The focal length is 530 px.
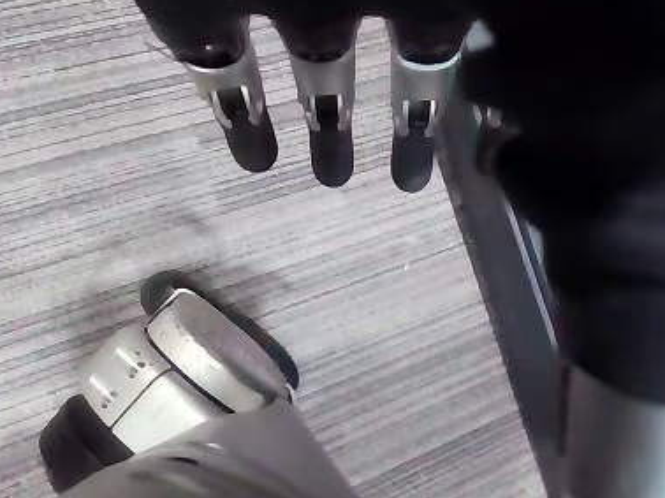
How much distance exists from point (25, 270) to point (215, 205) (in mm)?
187

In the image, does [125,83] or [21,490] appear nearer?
[21,490]

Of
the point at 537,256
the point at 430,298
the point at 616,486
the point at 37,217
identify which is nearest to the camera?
the point at 616,486

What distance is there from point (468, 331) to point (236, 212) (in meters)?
0.297

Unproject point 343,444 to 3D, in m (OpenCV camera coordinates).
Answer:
(0.012, 0.216, 0.572)

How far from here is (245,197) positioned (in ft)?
1.944

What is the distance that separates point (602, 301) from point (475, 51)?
0.124 ft

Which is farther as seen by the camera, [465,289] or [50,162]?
[465,289]

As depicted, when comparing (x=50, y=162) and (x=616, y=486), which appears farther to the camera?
(x=50, y=162)

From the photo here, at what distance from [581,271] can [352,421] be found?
54.2 centimetres

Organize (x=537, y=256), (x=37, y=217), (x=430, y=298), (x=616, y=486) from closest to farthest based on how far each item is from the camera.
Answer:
(x=616, y=486), (x=537, y=256), (x=37, y=217), (x=430, y=298)

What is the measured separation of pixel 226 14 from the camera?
0.336ft

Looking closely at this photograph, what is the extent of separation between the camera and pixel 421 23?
101 millimetres

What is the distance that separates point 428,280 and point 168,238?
11.26 inches

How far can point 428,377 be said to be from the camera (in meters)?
0.598

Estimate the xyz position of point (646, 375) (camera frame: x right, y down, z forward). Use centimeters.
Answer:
(4.5, 1.8, 7.0)

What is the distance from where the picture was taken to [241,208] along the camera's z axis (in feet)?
1.939

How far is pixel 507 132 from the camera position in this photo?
7.4cm

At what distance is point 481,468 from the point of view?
0.591 m

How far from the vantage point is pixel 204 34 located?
4.41 inches

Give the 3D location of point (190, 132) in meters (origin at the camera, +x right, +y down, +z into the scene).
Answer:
(-0.145, -0.118, 0.592)

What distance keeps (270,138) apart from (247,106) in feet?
0.059

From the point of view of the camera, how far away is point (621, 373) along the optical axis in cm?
7.3
